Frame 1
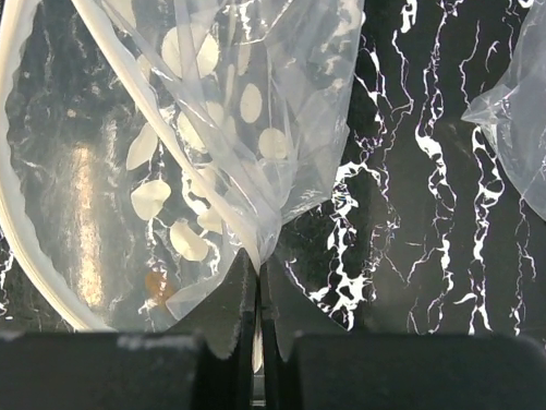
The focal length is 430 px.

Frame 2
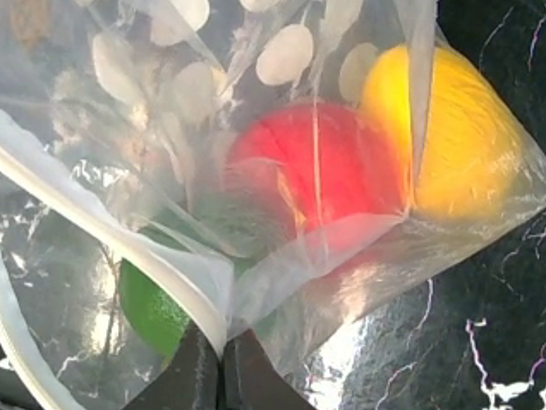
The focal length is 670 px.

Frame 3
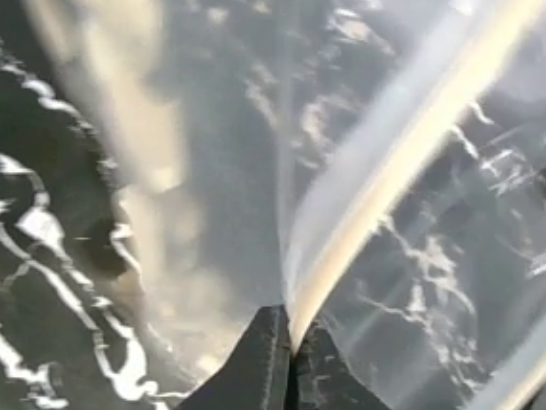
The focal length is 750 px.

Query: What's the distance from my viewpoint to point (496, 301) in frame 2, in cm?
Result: 37.5 cm.
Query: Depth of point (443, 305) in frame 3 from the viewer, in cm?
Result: 44.9 cm.
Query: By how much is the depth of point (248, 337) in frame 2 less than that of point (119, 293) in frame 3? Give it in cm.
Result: 20.9 cm.
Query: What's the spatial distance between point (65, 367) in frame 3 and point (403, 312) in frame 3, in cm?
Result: 20.0 cm.
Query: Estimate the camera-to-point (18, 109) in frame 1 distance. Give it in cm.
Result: 36.3 cm.
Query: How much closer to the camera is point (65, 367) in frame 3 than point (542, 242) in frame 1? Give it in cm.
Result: 11.4 cm.
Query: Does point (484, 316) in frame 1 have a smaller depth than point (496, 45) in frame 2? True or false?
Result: False.
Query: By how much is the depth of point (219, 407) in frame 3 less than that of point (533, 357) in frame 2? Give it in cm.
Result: 28.4 cm.
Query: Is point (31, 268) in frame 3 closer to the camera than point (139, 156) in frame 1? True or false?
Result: True.
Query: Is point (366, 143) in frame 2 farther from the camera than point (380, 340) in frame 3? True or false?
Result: False.
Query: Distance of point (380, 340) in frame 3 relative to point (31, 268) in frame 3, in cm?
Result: 19.5 cm.
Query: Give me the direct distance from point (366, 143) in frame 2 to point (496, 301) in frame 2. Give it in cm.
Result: 20.5 cm.
